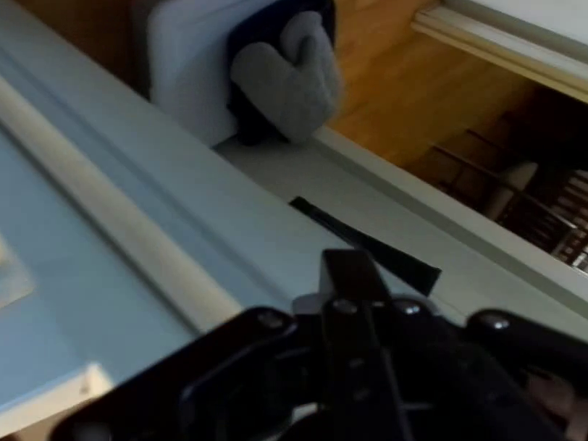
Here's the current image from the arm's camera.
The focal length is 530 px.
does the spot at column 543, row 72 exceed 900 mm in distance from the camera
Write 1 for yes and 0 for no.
1
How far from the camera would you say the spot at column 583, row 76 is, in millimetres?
1714 mm or so.
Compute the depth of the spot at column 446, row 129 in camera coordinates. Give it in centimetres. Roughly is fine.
It's roughly 271 cm from the lens.
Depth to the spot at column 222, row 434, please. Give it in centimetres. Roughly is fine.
The depth is 11 cm.
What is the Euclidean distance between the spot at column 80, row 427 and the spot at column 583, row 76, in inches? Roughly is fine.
Just about 76 in.
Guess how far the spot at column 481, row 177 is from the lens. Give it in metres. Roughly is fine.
Roughly 2.86 m.
